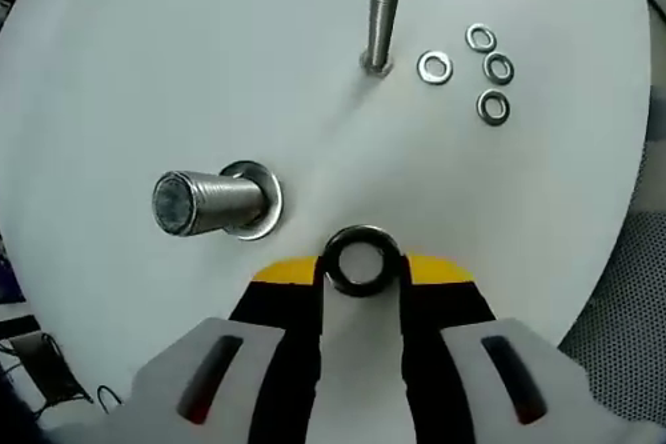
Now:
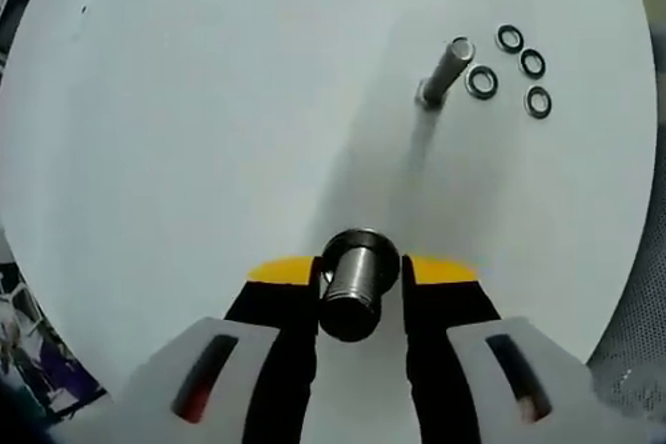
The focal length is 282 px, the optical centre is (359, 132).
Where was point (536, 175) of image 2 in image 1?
[470, 182]
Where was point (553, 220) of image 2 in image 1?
[480, 242]
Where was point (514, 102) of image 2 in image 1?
[467, 99]
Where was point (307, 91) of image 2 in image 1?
[266, 33]
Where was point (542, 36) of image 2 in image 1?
[520, 48]
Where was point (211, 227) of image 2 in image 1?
[144, 132]
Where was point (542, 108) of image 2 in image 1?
[497, 115]
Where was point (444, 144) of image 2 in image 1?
[374, 115]
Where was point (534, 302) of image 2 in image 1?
hidden
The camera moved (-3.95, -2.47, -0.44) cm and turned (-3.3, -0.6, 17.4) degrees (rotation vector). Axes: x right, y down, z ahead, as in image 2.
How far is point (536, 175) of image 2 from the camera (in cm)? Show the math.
In image 1: (470, 182)
Lens distortion: too large to triangulate
Depth ≈ 13.6 cm
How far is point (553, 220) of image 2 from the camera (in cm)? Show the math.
In image 1: (480, 242)
Lens distortion: too large to triangulate
Depth ≈ 13.2 cm
